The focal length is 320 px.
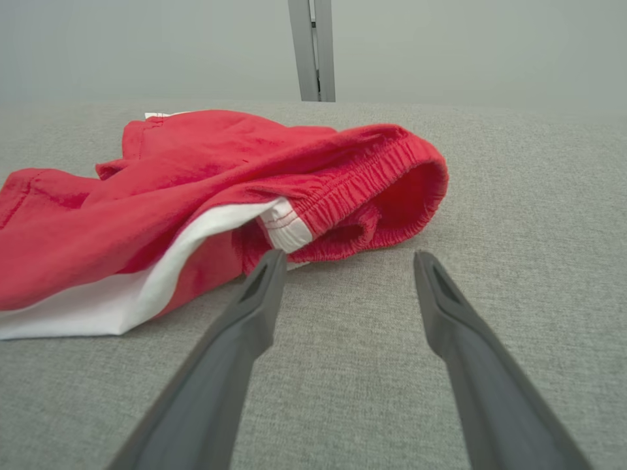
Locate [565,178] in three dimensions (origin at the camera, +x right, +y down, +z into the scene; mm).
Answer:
(190, -43, 226)

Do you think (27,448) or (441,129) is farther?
(441,129)

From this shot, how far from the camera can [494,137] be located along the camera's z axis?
28.1cm

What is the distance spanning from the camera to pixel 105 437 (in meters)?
0.139

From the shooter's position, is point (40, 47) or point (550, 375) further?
point (40, 47)

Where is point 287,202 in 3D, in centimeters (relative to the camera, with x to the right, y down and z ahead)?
(-1.1, -1.4, 14.3)

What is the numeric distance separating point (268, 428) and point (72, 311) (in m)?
0.130

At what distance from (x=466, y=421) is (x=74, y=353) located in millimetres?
183

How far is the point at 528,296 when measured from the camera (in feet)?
0.521

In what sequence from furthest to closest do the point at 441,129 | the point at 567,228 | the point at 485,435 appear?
the point at 441,129
the point at 567,228
the point at 485,435

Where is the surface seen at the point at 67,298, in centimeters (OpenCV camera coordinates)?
(-13.9, 3.6, 19.1)

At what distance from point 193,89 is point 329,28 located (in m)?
0.331

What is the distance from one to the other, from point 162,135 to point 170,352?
0.628 feet

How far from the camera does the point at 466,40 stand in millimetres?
540

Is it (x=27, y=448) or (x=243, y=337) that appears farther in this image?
(x=27, y=448)

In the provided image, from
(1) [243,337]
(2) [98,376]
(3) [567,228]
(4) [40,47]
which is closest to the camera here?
(1) [243,337]

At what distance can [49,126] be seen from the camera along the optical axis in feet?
1.272

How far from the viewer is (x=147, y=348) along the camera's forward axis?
6.41 inches

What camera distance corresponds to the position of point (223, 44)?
650 millimetres

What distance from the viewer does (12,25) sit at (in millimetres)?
719

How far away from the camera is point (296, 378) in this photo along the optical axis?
5.69 inches

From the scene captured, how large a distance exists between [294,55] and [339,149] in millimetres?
581

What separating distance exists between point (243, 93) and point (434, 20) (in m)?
0.399
